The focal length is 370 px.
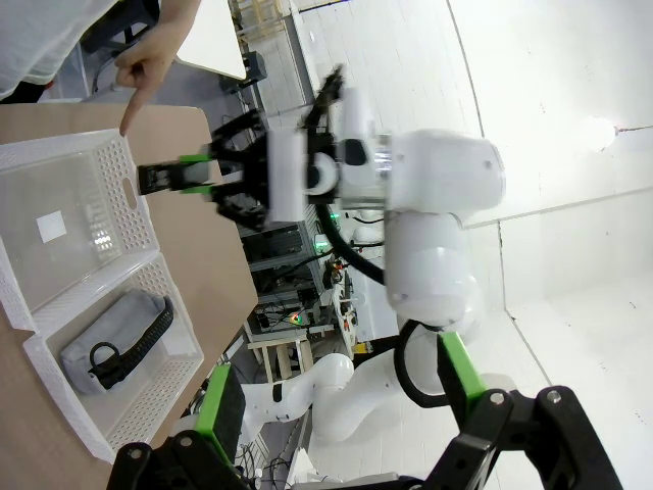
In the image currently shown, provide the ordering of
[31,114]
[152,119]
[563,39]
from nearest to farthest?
1. [31,114]
2. [152,119]
3. [563,39]

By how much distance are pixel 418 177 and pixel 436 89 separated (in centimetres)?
384.6

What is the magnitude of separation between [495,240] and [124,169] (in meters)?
4.229

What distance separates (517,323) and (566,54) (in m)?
3.214

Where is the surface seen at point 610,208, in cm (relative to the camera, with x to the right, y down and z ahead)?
(347.0, -51.7, 360.8)

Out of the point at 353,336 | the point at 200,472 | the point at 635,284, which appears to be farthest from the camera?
the point at 635,284

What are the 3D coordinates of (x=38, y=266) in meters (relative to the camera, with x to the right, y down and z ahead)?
(-0.383, 0.021, 0.383)

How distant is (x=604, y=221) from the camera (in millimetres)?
3673

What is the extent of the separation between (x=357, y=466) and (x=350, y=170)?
9.766 ft

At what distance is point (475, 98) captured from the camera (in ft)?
11.762

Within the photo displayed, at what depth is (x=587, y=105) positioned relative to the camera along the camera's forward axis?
3.293 m

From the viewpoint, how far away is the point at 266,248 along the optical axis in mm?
2794

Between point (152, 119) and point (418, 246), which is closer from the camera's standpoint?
point (418, 246)

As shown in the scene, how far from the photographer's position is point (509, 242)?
4051 millimetres

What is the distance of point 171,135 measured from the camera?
780 mm

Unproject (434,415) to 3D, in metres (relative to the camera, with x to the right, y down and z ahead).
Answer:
(0.936, 1.462, 2.976)

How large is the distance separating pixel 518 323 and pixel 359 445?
2.400m

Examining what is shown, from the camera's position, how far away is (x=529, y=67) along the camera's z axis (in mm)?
3327

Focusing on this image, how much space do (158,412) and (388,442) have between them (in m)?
2.841

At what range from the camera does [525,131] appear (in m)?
3.587

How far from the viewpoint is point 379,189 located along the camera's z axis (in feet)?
1.165

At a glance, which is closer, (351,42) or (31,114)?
(31,114)

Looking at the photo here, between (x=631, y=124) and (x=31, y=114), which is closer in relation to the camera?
(x=31, y=114)
